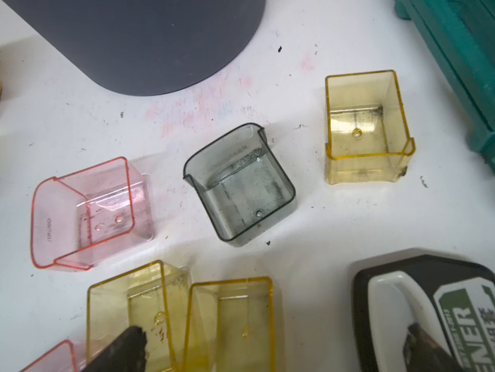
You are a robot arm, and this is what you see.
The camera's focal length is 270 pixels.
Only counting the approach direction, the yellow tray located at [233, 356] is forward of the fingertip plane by 3.5 cm.
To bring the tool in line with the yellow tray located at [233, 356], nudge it left.
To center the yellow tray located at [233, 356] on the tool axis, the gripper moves 2.4 cm left and 5.7 cm down.
